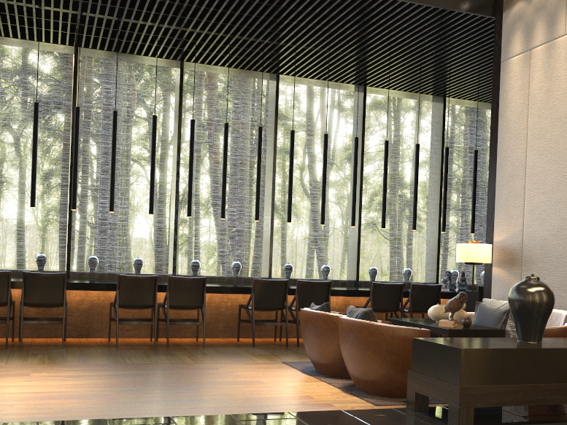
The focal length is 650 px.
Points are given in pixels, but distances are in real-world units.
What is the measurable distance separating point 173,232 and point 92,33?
2.92m

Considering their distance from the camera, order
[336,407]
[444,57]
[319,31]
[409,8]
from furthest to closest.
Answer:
[444,57] → [319,31] → [409,8] → [336,407]

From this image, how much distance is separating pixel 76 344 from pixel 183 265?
1537cm

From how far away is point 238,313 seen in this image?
321 inches

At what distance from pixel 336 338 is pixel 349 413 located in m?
1.36

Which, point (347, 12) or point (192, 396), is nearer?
point (192, 396)

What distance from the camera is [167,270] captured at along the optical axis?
31.0ft

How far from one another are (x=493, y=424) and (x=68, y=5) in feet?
23.1

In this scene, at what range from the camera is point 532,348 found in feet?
14.0

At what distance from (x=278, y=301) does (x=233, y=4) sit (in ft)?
11.5

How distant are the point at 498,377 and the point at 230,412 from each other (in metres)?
1.77

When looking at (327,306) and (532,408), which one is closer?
(532,408)

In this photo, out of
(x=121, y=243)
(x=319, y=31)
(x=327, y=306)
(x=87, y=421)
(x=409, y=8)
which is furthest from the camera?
(x=121, y=243)

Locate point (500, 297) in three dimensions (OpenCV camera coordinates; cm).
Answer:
(240, 94, 720)

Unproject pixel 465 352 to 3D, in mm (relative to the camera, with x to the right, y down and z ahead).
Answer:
(1156, 893, 4099)

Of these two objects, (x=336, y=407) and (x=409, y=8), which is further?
(x=409, y=8)

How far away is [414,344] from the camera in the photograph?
15.1ft

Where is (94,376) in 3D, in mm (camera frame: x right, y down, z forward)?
(-1597, 1385, 5310)

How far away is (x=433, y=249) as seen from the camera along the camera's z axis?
36.2 feet

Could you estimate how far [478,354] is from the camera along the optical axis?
163 inches

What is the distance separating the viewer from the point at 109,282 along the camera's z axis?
25.9 feet

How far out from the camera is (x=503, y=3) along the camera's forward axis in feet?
25.0

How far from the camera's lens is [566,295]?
6.31 m
